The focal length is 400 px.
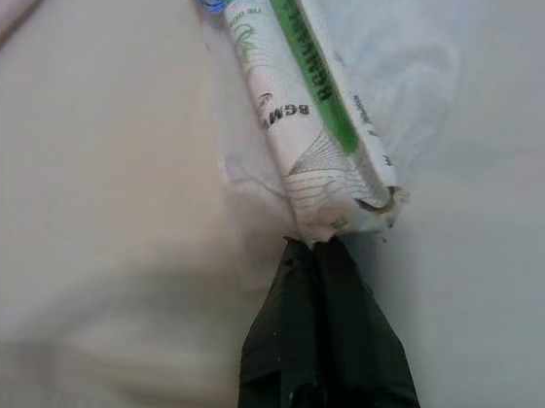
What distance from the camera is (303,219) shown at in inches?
3.70

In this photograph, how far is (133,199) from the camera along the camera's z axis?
0.113 meters

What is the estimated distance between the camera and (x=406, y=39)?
11.7 centimetres

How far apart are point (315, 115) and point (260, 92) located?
16 millimetres

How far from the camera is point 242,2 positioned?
0.390 ft

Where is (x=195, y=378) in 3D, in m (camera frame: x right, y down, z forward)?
(-0.019, 0.044, 0.099)

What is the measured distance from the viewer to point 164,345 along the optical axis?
0.100 metres

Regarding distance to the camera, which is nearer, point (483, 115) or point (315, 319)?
point (315, 319)

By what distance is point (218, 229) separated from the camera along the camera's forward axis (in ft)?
0.344

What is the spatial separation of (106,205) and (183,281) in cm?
3.3

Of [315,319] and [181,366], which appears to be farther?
[181,366]

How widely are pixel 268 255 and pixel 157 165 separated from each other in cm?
4.3

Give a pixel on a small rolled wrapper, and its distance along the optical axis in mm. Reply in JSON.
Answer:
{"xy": [310, 107], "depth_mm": 106}

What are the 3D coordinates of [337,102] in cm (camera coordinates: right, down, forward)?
(1.7, -2.7, 10.5)

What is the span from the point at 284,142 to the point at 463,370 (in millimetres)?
65

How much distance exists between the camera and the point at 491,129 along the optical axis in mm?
102

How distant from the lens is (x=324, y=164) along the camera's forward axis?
9.6 centimetres

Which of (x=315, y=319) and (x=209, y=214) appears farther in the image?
(x=209, y=214)
